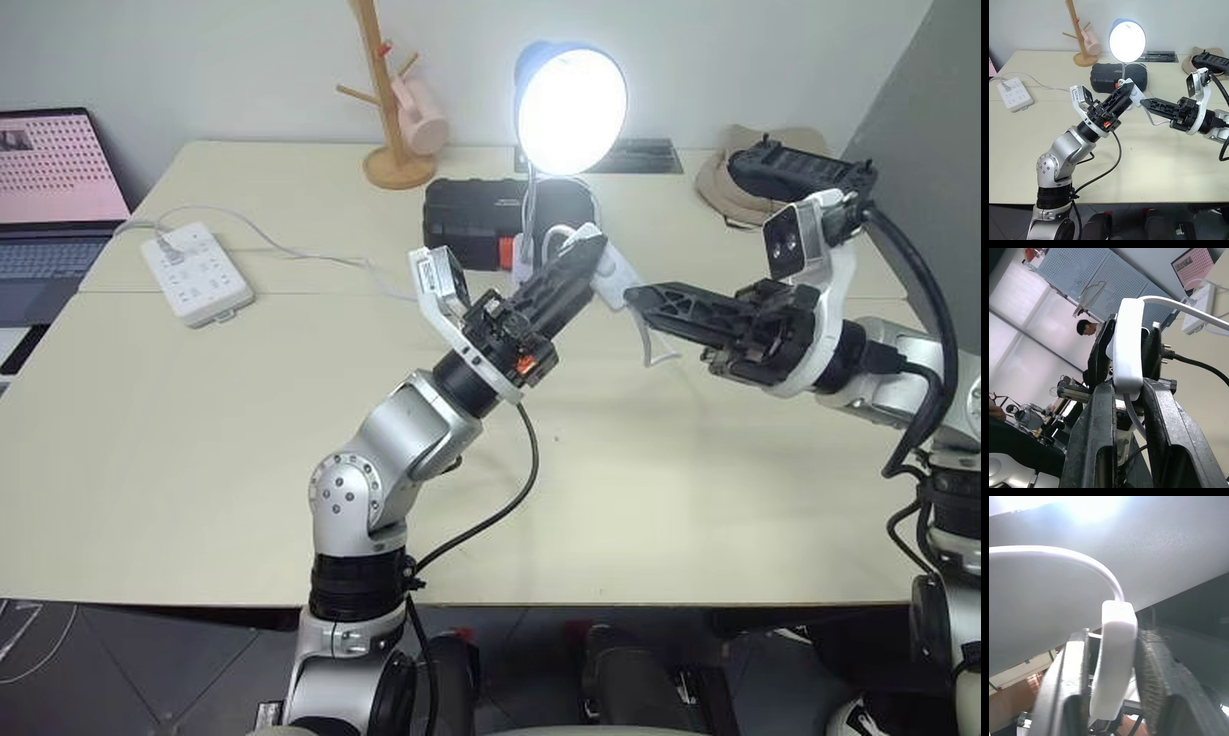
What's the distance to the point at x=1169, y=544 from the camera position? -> approximately 0.857m
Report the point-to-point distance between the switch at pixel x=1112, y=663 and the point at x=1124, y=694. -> approximately 0.020m
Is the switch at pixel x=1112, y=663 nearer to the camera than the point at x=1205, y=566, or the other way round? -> the switch at pixel x=1112, y=663
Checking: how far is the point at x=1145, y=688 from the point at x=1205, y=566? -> approximately 1.050m
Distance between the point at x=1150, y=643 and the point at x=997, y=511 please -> approximately 0.674m
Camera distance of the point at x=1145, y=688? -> approximately 0.073m
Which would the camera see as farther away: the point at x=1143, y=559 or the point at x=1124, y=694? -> the point at x=1143, y=559
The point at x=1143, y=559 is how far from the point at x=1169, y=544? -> approximately 0.136m
